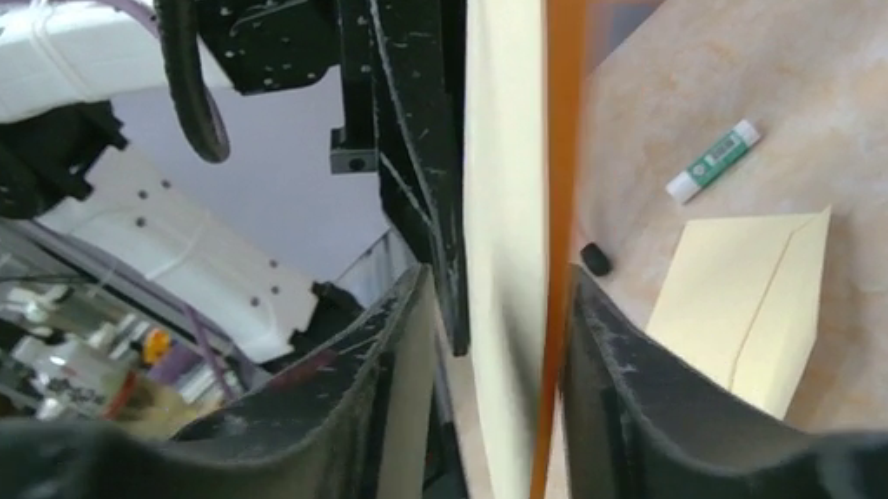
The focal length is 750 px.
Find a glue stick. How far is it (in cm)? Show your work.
Location: (702, 171)
Opposite edges: (673, 198), (752, 127)
Size in pixels = √((752 - 673)² + (198 - 127)²) = 106 px
Actual size ≈ 8.0 cm
Distance from the camera = focal length × actual size / size in pixels = 750 × 8.0 / 106 = 56.6 cm
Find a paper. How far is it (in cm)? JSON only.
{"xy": [734, 319], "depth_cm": 49.1}
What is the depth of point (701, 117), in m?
0.65
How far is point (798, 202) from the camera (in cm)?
51.4
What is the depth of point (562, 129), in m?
0.11
